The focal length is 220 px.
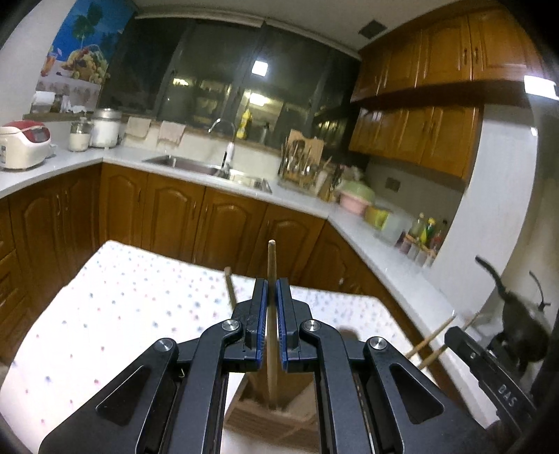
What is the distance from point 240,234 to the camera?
4.025 feet

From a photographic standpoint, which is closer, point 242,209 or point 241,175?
point 242,209

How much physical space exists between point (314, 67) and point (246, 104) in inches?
28.11

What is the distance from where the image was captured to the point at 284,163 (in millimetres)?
1435

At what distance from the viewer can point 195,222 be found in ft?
3.850

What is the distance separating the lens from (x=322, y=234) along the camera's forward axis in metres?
1.238

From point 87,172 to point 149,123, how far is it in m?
0.732

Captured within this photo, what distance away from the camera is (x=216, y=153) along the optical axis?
152.8 centimetres

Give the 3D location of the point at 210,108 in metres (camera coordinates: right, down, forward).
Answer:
(-0.487, -0.998, 1.540)

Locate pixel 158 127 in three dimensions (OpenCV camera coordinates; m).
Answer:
(-0.864, -0.799, 1.392)

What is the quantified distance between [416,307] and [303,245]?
840 millimetres

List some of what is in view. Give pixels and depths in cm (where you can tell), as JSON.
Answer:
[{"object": "dotted white cloth", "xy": [122, 307], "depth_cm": 29.2}, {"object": "wooden chopstick", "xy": [271, 265]}, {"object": "wooden box", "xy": [273, 415], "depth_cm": 13.6}, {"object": "utensil rack", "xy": [300, 163], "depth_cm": 143.4}, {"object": "white counter", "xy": [307, 202], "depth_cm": 133.3}, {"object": "dark cat", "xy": [520, 328]}]

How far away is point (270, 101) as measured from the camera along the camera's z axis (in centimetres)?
156.7

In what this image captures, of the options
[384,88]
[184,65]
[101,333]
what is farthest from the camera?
[184,65]

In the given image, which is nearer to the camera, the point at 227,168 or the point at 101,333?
the point at 101,333

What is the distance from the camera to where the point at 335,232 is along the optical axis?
108.8cm

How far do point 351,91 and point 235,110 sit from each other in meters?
1.066

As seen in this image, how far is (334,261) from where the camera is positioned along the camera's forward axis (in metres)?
1.029
